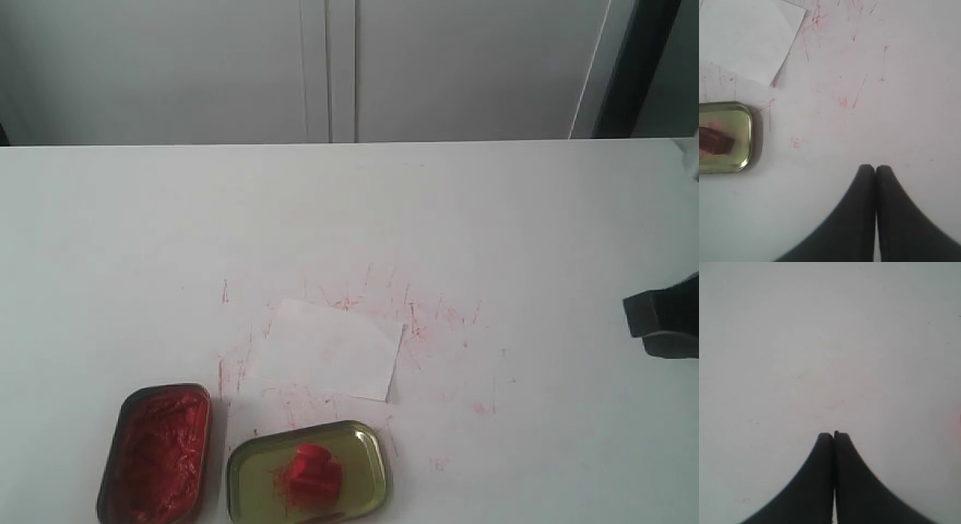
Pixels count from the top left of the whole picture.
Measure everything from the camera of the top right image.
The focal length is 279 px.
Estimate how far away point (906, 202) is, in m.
0.088
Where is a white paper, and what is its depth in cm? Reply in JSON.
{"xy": [743, 34], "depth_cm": 36.2}
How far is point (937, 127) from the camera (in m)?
0.288
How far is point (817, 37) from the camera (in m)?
0.333
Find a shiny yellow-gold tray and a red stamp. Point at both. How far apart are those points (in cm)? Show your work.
Shiny yellow-gold tray: at (745, 133), depth ≈ 33.4 cm
Red stamp: at (713, 141), depth ≈ 33.4 cm
Gap in the image plane ≈ 3.8 cm
Depth gap = 33.4 - 33.4 = 0.0 cm
Distance = √(gap in the image plane² + depth gap²) = √(3.8² + 0.0²) = 3.8 cm
